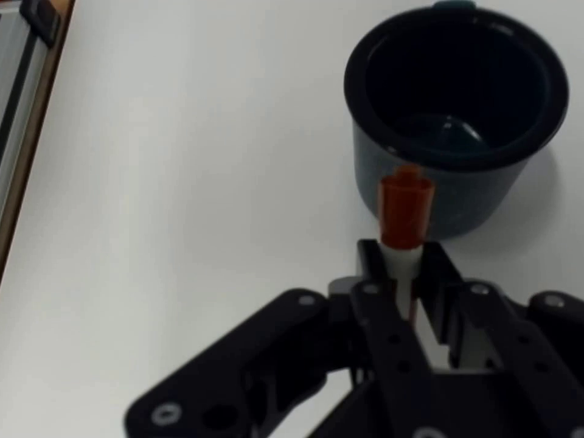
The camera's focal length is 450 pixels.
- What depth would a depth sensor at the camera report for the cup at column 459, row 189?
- It's roughly 8.1 in from the lens.
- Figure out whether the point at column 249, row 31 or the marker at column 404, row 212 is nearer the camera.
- The marker at column 404, row 212, it seems.
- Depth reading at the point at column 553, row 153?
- About 11.0 in from the camera.
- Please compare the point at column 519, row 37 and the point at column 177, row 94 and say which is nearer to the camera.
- That's the point at column 519, row 37.
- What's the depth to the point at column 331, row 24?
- Close to 13.9 in.
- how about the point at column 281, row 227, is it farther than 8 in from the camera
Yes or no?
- yes
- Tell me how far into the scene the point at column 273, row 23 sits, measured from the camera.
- Depth: 14.3 in.
